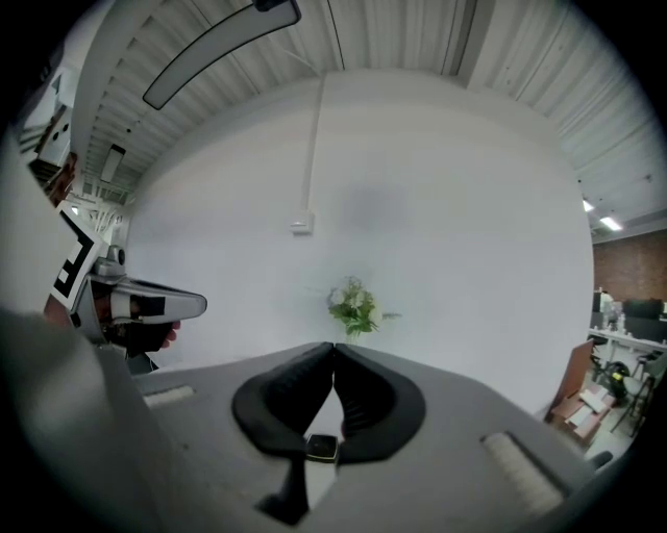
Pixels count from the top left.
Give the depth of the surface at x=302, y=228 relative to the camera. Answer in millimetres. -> 574 millimetres.
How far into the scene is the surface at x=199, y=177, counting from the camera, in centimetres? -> 81.9 centimetres.
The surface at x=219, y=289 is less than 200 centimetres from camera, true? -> Yes.
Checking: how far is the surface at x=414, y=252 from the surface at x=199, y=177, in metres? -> 1.417 metres.
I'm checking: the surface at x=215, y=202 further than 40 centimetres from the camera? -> Yes.
